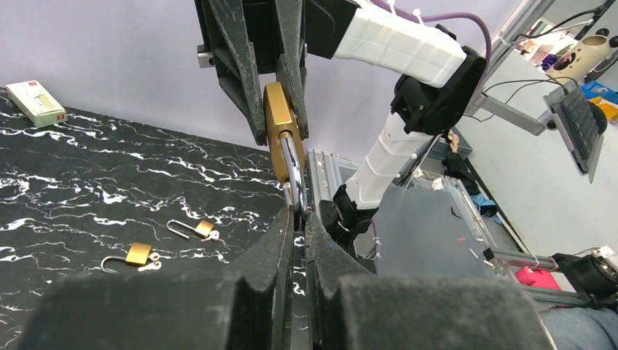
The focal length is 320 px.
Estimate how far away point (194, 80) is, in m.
0.726
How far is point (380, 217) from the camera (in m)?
0.833
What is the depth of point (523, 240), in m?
2.295
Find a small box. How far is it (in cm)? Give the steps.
Pixel: (39, 106)
Edges: (18, 83), (55, 123)
Size in pixels = √((55 - 18)² + (123 - 83)²) = 54 px
True size ≈ 11.4 cm
Distance from the camera = focal length · true size / size in pixels = 320 · 11.4 / 54 = 67.6 cm
